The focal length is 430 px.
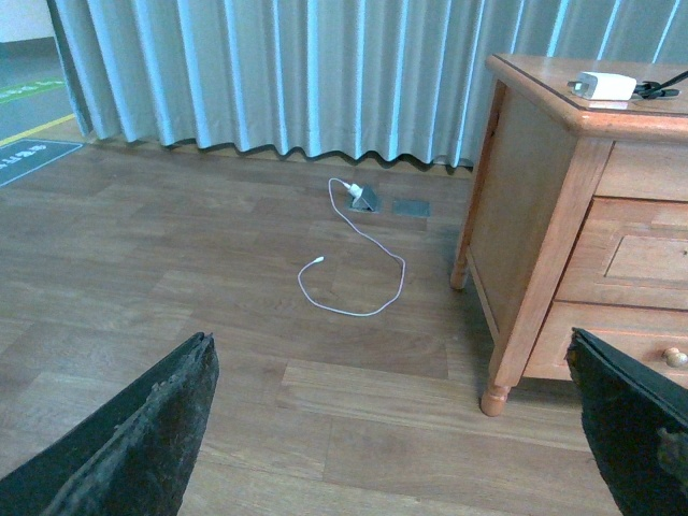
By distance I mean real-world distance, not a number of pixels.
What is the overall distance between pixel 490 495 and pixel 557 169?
463 millimetres

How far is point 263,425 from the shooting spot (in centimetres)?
70.6

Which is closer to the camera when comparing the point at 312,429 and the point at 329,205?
the point at 312,429

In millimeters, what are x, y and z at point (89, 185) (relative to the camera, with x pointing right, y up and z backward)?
(-860, 265, -1439)

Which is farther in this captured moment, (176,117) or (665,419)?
(176,117)

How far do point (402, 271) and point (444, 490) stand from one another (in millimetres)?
569

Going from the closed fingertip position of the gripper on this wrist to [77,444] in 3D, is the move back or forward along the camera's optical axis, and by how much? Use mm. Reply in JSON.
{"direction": "back", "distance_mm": 37}

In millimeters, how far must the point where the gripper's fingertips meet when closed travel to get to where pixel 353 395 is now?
698

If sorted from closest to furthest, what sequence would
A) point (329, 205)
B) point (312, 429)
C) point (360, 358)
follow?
point (312, 429) < point (360, 358) < point (329, 205)

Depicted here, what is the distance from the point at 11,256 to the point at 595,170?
1.28 metres

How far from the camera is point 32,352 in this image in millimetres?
825

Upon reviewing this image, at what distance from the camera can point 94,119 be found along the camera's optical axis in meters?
1.71

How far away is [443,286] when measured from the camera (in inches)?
41.39

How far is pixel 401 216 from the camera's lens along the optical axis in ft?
4.43

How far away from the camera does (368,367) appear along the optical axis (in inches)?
32.41

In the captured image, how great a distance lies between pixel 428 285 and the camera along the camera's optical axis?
3.455ft

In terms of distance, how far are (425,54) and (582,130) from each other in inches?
47.82

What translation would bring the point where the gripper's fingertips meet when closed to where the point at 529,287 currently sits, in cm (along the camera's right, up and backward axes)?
(23.2, -1.0, -45.5)

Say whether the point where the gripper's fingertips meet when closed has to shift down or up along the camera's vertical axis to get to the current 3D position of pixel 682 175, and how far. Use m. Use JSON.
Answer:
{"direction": "up", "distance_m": 0.117}

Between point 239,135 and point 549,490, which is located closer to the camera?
point 549,490

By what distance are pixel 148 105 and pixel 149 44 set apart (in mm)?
239

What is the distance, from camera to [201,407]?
0.307ft

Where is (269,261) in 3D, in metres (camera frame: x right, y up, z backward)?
(-0.193, 0.005, -1.107)

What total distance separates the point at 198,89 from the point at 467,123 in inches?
39.73

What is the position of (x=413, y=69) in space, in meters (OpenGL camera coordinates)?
(0.247, 0.694, -1.523)

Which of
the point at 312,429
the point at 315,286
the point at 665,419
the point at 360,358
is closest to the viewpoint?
the point at 665,419

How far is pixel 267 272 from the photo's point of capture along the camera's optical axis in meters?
1.07
